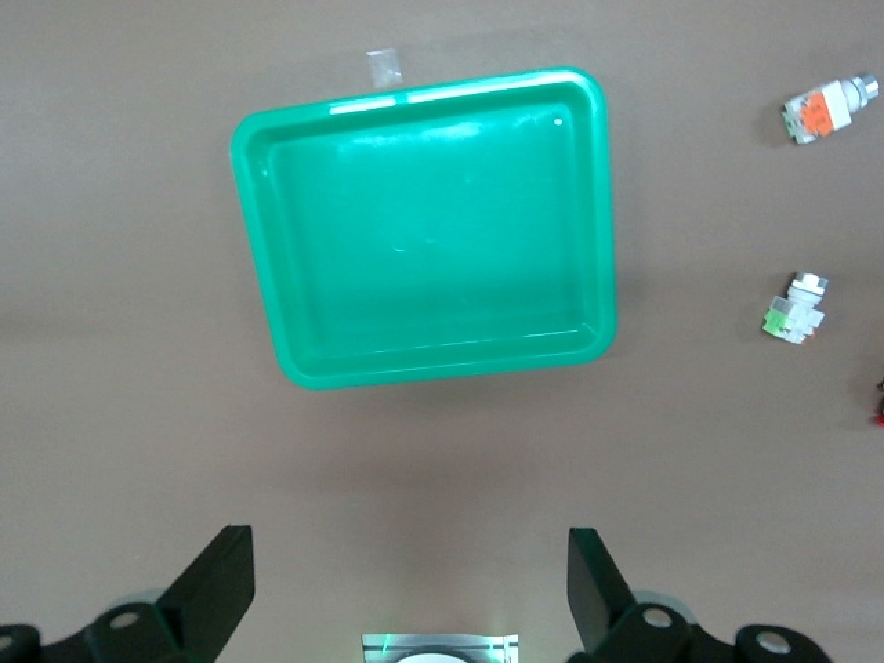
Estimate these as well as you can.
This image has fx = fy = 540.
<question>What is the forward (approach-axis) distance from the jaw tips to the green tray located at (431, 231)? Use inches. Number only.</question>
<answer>14.2</answer>
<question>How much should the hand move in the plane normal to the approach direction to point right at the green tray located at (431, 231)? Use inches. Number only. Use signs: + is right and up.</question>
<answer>[-0.2, 5.2]</answer>
